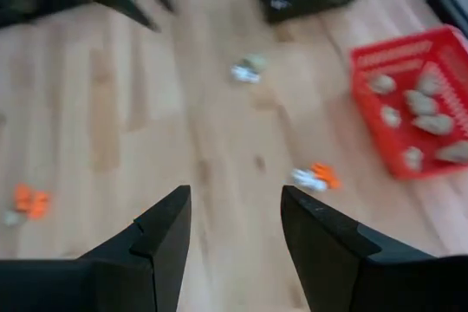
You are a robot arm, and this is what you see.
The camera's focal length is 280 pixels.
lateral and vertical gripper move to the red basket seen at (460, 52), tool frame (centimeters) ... 24.4 to the right and 5.3 up
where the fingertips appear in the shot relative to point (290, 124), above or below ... below
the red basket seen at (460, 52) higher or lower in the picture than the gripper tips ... higher
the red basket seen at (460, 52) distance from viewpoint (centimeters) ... 29.0
